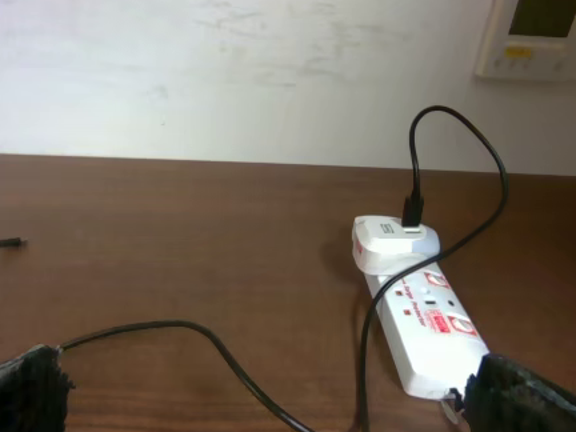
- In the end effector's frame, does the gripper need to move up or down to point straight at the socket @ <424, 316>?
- Down.
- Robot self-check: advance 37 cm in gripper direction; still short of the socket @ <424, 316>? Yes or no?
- No.
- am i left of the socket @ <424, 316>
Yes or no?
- Yes.
